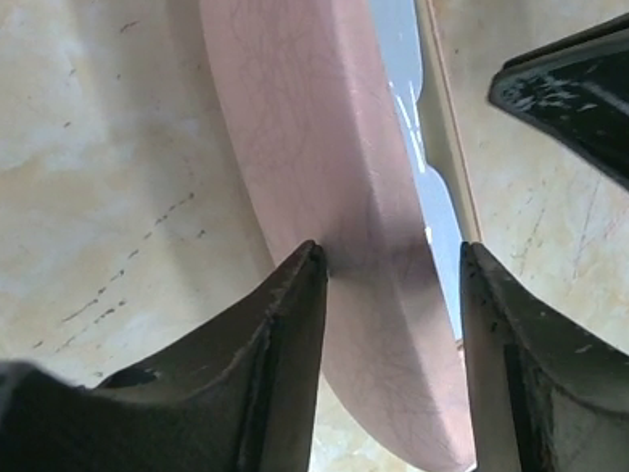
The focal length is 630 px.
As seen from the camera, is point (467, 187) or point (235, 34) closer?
point (235, 34)

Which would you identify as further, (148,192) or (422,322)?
(148,192)

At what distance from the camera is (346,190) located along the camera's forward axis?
0.455 ft

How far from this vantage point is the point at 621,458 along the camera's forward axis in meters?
0.048

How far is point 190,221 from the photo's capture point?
0.638 feet

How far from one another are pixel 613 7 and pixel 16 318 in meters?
0.270

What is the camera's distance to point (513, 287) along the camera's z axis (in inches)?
4.39

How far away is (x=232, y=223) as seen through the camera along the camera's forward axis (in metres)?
0.201

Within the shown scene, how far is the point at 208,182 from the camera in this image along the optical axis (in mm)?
195

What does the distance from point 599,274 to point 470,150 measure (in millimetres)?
118

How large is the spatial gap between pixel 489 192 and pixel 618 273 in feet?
0.369

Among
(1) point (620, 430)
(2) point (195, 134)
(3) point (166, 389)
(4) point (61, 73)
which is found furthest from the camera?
(2) point (195, 134)

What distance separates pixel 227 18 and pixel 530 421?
123mm

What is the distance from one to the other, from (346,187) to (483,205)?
0.134m

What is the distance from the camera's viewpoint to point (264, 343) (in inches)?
3.61

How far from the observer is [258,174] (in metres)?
0.175

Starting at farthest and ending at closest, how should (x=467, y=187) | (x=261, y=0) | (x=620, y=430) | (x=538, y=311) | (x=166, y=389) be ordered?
(x=467, y=187), (x=261, y=0), (x=538, y=311), (x=166, y=389), (x=620, y=430)

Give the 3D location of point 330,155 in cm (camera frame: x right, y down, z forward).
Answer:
(0.4, -1.8, 13.9)

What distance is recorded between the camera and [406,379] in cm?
15.3

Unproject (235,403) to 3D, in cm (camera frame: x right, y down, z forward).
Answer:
(-0.8, 1.8, 7.1)

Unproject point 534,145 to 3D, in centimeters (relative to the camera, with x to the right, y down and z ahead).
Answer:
(9.6, -3.9, 26.4)

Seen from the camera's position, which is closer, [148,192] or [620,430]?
[620,430]
